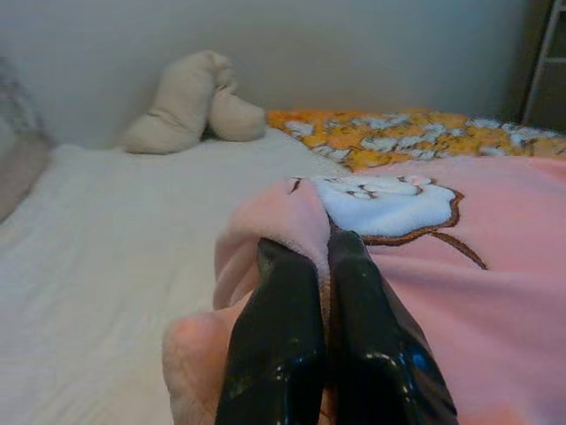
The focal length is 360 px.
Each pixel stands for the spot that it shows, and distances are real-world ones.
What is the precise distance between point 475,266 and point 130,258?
0.565 m

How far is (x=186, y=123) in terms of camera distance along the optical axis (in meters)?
1.132

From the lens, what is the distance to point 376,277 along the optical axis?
0.074 metres

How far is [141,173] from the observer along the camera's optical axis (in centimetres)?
92.6

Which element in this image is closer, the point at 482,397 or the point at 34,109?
the point at 482,397

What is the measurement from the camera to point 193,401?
0.073 meters

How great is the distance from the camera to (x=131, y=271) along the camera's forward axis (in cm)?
54.9

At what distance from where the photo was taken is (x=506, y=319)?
0.097 m

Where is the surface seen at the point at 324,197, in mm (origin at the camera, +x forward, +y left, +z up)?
(117, -12, 5)

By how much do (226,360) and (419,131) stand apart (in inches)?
51.29

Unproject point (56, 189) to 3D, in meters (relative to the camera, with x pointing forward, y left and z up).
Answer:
(0.852, 0.544, 0.058)

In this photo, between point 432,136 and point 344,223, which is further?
point 432,136

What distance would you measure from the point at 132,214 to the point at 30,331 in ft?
1.074

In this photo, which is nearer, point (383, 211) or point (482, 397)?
point (482, 397)

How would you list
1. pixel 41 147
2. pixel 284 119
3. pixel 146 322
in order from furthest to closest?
pixel 284 119 > pixel 41 147 > pixel 146 322

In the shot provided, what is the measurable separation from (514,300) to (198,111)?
1.155 m

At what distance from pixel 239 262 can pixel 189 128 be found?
1.104 metres

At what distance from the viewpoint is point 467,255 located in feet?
0.381

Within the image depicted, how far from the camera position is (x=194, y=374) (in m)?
0.073

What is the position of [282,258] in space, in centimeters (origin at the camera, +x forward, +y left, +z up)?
(8.0, 0.1, -1.0)

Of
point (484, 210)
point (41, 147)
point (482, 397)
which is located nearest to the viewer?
point (482, 397)

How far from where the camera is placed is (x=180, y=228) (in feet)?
2.202

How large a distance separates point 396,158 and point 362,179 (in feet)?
2.967
